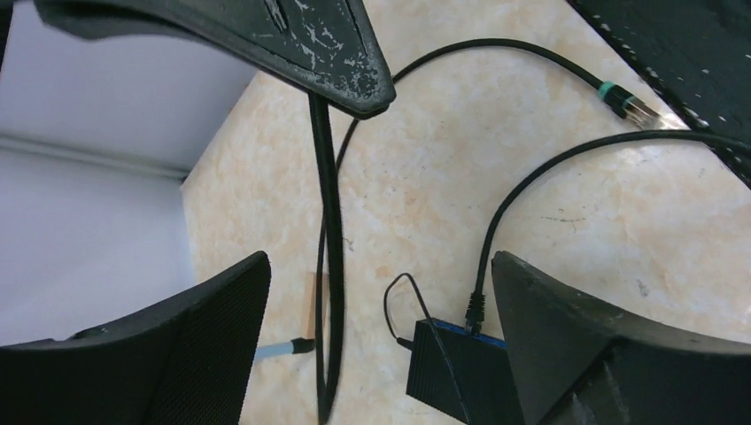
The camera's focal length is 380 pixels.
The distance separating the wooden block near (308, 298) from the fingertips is 12.4 inches.
